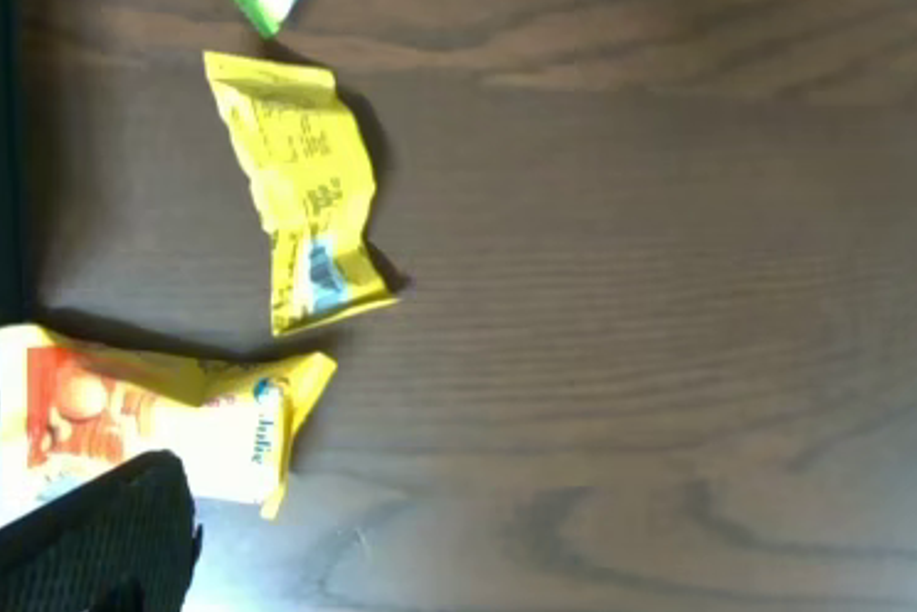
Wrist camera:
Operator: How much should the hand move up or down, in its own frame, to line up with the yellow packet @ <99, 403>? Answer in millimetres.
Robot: 109 mm down
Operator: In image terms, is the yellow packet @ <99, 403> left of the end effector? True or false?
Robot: True
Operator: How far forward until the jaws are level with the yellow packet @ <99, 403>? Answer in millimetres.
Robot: 159 mm
